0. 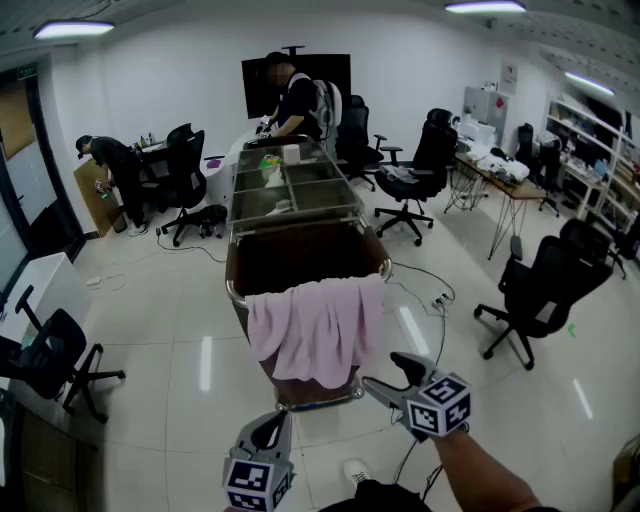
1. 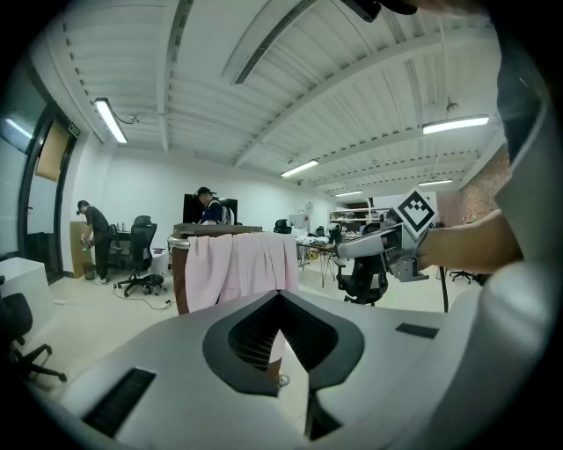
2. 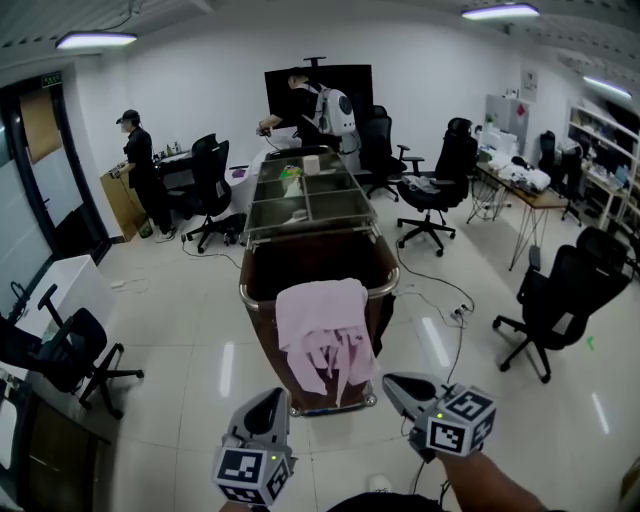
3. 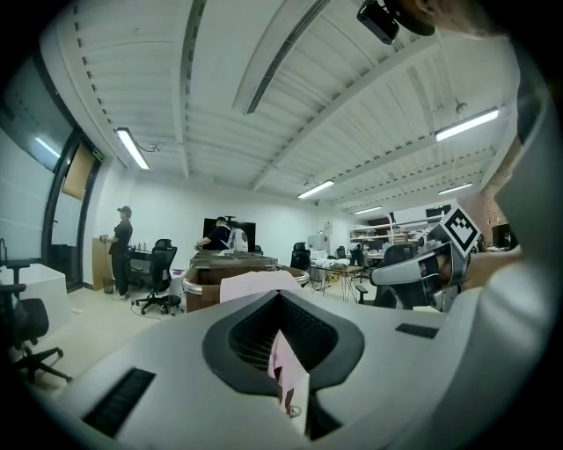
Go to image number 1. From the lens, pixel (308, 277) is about 2.9 metres away.
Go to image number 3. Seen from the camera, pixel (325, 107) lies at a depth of 1.4 metres.
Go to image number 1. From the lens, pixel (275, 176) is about 4.4 metres away.
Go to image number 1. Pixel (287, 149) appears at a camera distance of 3.0 metres.
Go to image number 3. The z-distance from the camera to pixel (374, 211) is 4.9 metres.
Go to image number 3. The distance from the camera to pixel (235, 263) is 0.6 metres.
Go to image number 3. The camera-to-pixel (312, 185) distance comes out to 3.9 metres.
